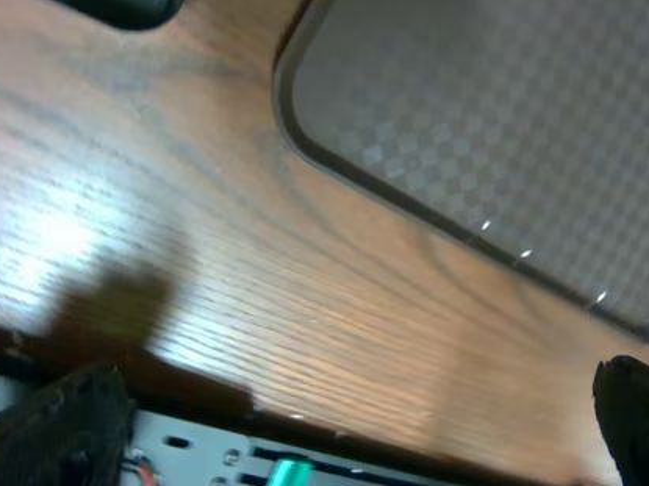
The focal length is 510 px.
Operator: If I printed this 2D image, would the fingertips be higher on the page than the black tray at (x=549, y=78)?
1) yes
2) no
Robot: 2
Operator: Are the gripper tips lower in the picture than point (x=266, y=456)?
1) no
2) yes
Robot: 1
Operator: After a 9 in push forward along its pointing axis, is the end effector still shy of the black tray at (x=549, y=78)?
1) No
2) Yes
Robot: 2
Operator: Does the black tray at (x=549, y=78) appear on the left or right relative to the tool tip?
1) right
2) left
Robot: 1
